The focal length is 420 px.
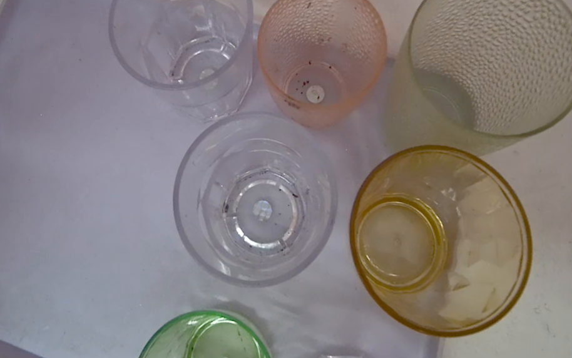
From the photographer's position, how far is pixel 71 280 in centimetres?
29.4

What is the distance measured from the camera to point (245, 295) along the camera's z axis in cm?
29.1

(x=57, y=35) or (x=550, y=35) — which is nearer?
(x=550, y=35)

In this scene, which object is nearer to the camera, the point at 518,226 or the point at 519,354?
the point at 518,226

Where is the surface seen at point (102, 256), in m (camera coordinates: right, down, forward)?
(-0.132, 0.051, 0.296)

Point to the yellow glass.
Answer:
(440,238)

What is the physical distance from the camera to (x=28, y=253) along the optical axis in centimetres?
29.7

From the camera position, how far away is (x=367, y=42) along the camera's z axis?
0.257 meters

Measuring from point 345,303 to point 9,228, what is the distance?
0.811 feet

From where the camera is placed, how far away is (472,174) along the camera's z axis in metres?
0.221

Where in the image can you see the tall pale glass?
[492, 59]

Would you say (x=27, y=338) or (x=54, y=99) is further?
(x=54, y=99)

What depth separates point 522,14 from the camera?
21.7 cm

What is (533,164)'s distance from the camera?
1.006ft

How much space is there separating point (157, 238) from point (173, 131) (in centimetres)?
7.4

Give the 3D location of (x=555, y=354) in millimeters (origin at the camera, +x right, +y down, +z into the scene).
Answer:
(168, 102, 287)

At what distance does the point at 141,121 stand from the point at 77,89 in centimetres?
6.0

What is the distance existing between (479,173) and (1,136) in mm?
333

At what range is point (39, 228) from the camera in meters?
0.300
